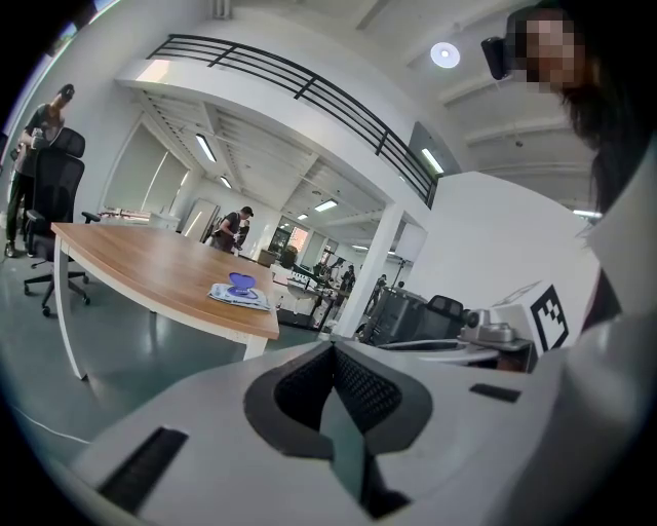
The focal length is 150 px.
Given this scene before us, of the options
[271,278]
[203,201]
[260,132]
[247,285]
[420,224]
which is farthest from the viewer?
[203,201]

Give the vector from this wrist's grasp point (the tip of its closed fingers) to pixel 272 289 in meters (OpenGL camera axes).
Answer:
(-0.338, -0.092, -0.729)

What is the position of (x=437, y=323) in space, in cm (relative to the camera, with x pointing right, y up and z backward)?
(106.7, -59.5, -130.7)

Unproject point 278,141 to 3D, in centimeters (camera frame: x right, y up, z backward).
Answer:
(-88.8, 209.2, -216.3)

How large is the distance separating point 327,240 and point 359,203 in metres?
2.071

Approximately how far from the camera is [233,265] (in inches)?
35.91

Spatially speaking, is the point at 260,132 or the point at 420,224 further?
the point at 420,224

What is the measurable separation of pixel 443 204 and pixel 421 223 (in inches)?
24.51

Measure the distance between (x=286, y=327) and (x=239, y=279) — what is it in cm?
174.0

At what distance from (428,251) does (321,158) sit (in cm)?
251.9

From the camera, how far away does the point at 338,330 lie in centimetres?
245.1

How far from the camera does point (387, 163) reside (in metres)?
2.375

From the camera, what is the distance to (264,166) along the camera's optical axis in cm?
325.6

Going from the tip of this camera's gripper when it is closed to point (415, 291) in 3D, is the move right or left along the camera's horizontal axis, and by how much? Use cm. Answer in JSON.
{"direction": "right", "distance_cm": 149.6}

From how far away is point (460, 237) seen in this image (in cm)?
212.3

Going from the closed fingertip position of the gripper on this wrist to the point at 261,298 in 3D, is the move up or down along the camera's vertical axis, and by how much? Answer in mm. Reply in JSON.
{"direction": "down", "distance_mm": 78}

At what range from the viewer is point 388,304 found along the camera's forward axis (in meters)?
1.951

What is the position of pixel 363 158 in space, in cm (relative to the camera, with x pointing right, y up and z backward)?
(47.7, 151.2, -195.3)

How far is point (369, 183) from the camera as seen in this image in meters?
2.150

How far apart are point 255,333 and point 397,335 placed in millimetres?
1930

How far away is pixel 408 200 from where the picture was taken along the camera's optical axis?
7.961ft

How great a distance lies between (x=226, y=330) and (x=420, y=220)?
318.1 cm

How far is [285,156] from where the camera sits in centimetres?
256.8

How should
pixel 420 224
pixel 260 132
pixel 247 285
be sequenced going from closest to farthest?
pixel 247 285
pixel 260 132
pixel 420 224

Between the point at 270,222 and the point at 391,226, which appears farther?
the point at 270,222

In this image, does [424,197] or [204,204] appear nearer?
[424,197]

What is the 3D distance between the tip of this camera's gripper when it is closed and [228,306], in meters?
0.462
